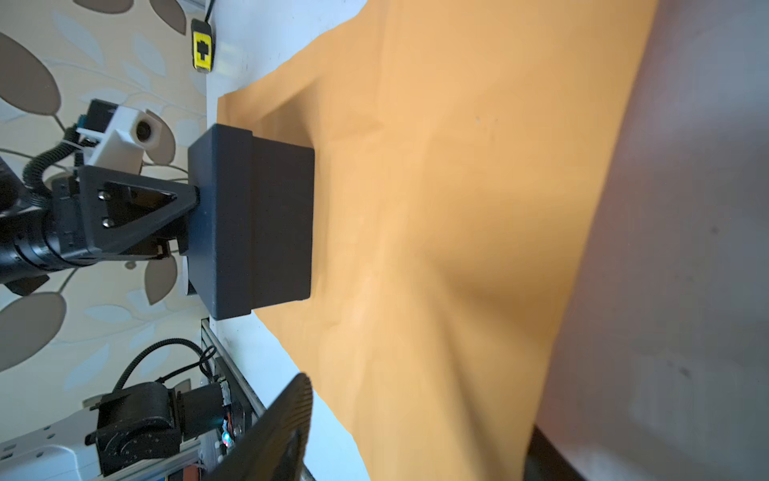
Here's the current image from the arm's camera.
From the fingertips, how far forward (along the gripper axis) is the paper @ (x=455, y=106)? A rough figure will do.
About 64 mm

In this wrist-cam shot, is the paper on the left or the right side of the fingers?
Right

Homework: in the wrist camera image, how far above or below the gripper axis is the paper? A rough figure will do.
83 mm up

